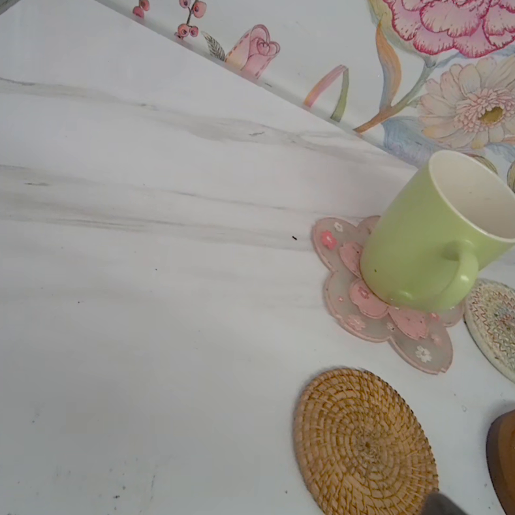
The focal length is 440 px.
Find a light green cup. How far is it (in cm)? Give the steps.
Pixel: (453, 221)
Edges: (395, 198), (477, 271)
Span in pixels = sqrt((477 - 395)^2 + (271 - 198)^2) = 110 px
Actual span: about 7.8 cm
Depth = focal length * actual span / span in pixels = 440 * 7.8 / 110 = 31.2 cm
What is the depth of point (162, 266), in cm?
32.3
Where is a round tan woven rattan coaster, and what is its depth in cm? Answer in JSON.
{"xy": [362, 447], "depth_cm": 29.2}
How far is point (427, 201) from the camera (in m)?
0.306
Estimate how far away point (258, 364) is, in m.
0.305
